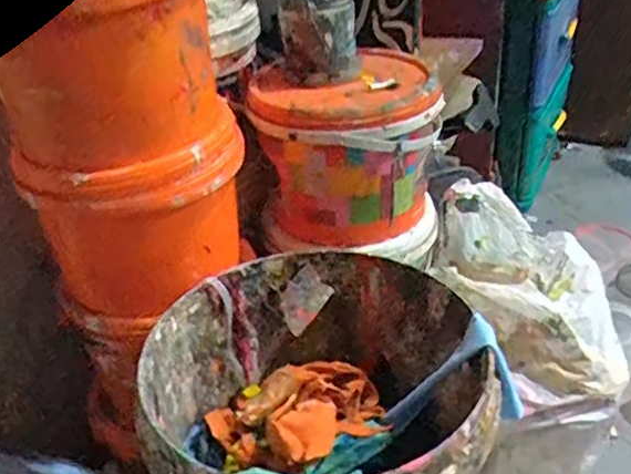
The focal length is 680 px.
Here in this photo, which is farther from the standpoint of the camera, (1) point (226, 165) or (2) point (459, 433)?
(1) point (226, 165)

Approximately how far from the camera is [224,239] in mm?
716

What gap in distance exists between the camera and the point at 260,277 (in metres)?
0.713

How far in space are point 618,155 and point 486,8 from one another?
0.545 metres

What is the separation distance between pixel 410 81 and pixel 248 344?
1.140 ft

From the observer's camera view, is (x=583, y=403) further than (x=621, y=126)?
No

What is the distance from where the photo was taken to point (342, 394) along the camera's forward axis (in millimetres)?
670

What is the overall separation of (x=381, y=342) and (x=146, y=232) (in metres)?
0.271

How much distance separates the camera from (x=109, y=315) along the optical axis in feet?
2.271

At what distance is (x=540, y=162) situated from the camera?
4.702 ft

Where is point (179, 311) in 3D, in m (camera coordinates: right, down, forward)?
(-0.131, 0.072, 0.657)

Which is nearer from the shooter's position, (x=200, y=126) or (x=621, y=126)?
(x=200, y=126)

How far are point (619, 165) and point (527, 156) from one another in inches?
11.39

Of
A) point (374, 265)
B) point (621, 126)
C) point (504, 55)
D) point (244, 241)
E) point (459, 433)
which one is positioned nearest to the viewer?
point (459, 433)

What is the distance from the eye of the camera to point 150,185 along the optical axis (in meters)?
0.614

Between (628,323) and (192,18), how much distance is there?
0.806 meters

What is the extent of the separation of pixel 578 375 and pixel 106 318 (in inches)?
20.08

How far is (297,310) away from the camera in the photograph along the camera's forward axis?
0.691 m

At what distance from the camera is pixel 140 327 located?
69.9 centimetres

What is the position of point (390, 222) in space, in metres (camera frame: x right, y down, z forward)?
(0.084, -0.017, 0.765)

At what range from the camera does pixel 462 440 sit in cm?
50.7

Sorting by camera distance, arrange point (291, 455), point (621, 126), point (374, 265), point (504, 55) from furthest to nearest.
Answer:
1. point (621, 126)
2. point (504, 55)
3. point (374, 265)
4. point (291, 455)

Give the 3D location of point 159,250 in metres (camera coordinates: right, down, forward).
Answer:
(-0.151, 0.013, 0.659)
